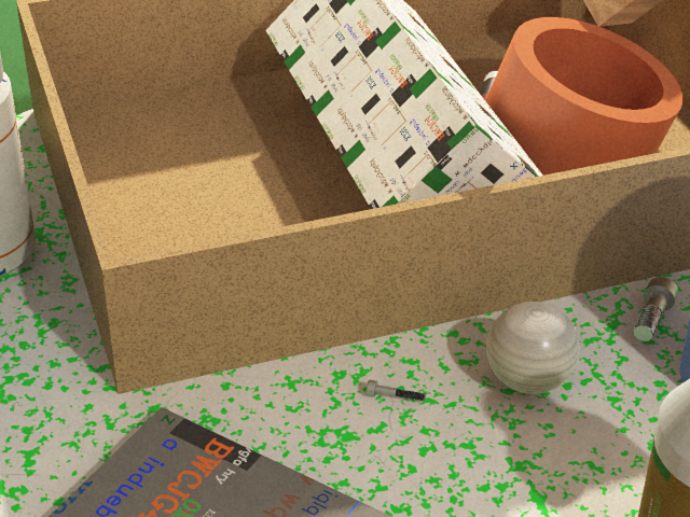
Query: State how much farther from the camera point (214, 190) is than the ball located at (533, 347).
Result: 14.9 cm
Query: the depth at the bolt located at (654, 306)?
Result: 69.3 cm
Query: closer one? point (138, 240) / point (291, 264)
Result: point (291, 264)
